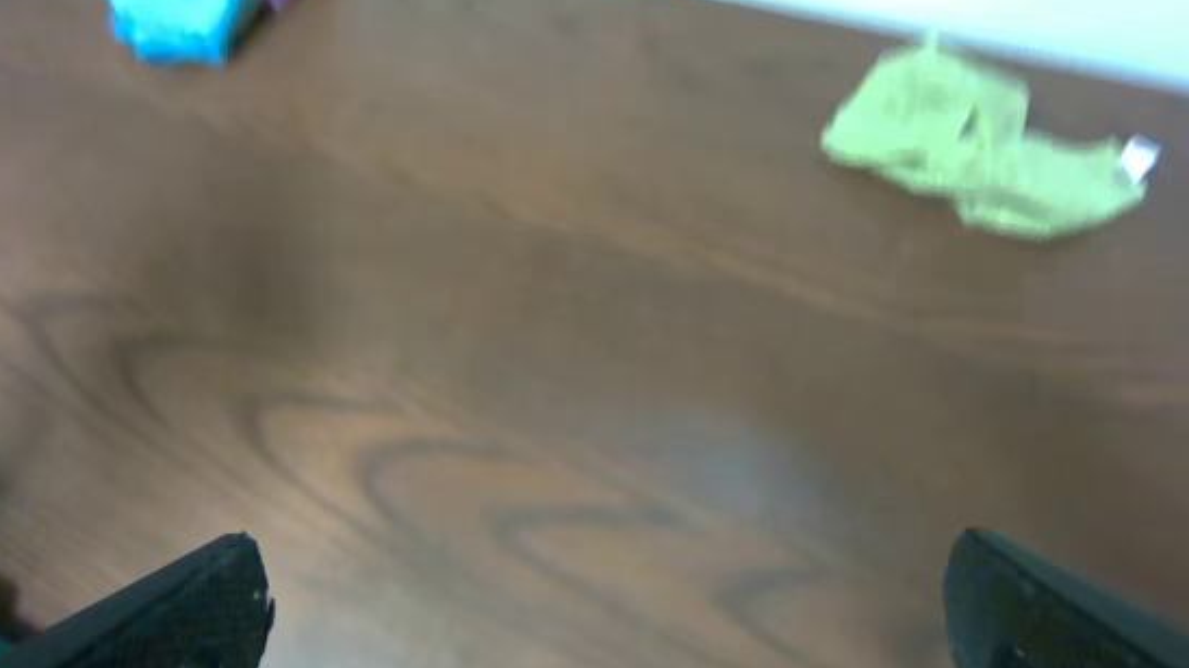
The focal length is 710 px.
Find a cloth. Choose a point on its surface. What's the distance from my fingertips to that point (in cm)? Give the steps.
Where the fingertips would meet: pixel (593, 587), depth ~ 9.5 cm
Cloth: pixel (927, 126), depth ~ 52.8 cm
Forward = object depth - fingertip depth = 52.8 - 9.5 = 43.3 cm
Right of the fingertips ~ 25.1 cm
Down from the fingertips ~ -18.7 cm
Straight-line distance = sqrt(forward**2 + right**2 + down**2) = sqrt(43.3**2 + 25.1**2 + (-18.7)**2) = 53.4 cm
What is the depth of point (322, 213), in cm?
56.0
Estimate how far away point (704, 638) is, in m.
0.381
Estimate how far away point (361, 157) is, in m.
0.594
